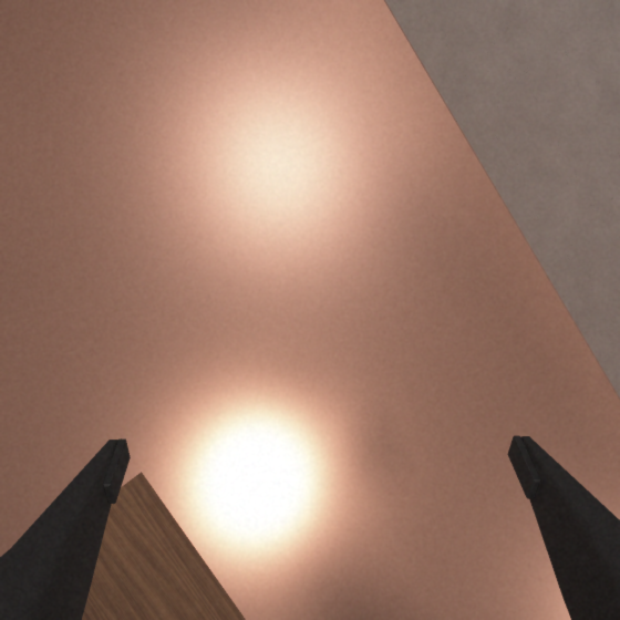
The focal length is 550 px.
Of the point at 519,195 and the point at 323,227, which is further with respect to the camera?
the point at 519,195

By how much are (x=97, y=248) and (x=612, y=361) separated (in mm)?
611

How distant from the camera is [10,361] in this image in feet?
0.91

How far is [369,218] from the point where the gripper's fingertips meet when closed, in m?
0.18

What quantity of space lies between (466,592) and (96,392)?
0.21m

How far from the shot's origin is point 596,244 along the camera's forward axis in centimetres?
58.2

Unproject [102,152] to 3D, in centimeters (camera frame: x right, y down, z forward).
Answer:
(-11.2, -8.5, 29.6)

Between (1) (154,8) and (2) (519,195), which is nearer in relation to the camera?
(1) (154,8)

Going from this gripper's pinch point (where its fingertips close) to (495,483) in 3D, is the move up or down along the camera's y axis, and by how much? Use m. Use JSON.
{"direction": "down", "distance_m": 0.053}

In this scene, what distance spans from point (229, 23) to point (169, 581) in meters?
0.30

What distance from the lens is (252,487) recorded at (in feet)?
0.90

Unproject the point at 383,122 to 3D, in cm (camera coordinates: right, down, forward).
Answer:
(4.1, -10.5, 30.4)

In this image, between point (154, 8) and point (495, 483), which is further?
point (154, 8)

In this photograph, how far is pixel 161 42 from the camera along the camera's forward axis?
1.004 ft

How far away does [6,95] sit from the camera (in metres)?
0.30

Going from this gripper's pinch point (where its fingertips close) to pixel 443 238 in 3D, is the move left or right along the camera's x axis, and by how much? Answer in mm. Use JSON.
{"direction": "right", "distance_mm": 69}

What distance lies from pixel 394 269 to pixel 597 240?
1.275 ft

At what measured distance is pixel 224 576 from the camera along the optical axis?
0.27m

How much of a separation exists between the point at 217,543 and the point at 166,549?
2.5cm

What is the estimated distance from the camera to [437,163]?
0.991 ft

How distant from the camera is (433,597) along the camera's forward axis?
269 mm

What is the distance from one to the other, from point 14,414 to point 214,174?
0.16 meters

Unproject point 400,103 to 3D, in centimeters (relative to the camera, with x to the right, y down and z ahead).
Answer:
(5.1, -11.6, 30.6)

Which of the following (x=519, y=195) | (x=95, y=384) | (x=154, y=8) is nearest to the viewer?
(x=95, y=384)

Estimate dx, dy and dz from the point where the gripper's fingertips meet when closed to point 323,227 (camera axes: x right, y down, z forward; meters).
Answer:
(0.004, -0.080, 0.153)

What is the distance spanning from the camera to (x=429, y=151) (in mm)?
303

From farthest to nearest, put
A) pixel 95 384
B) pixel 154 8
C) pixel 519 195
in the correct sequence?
pixel 519 195
pixel 154 8
pixel 95 384
